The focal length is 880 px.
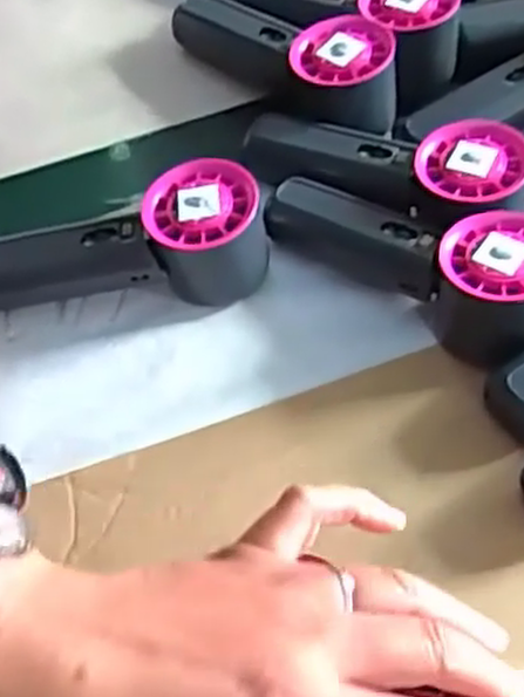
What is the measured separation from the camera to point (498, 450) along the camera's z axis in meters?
0.410

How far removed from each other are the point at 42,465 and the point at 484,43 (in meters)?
0.357

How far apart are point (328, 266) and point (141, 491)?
0.523 ft

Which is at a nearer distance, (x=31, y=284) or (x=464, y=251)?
(x=464, y=251)

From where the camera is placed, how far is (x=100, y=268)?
1.488ft

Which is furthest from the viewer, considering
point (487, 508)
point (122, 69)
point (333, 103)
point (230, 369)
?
point (122, 69)

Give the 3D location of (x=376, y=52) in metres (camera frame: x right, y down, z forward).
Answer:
(0.063, -0.160, 0.487)

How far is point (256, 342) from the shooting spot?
0.452 m

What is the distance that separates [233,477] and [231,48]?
27.8 cm

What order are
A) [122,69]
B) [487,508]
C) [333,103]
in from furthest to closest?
1. [122,69]
2. [333,103]
3. [487,508]

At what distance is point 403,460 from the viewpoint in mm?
411

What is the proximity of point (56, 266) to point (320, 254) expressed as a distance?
0.453ft

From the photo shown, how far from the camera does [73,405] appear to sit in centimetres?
44.0

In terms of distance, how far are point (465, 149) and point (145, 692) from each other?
0.315 meters

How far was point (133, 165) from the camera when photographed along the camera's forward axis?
54.1cm

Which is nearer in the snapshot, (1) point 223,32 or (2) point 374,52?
(2) point 374,52

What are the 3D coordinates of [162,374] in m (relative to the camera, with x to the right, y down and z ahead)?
(-0.050, 0.013, 0.446)

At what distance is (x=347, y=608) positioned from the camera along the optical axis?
0.910ft

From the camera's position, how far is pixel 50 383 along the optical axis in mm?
448

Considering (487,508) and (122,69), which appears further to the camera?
(122,69)

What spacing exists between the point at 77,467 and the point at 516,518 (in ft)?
0.677

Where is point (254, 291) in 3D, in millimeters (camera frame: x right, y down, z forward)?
(-4, -30, 467)

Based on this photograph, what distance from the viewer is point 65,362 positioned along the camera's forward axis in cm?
45.5
